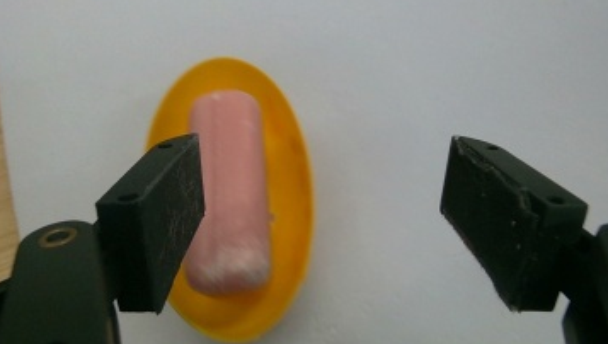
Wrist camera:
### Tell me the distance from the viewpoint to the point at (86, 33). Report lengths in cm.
~25.0 centimetres.

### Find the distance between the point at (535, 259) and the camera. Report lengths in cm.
~7.6 centimetres.

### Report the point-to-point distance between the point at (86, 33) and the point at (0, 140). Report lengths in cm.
~8.9 centimetres.

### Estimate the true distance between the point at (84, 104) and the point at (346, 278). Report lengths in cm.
~19.1 centimetres.

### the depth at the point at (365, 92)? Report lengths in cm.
~24.8 centimetres.

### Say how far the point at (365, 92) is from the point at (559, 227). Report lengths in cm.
~18.6 centimetres.

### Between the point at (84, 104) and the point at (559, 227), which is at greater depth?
The point at (84, 104).

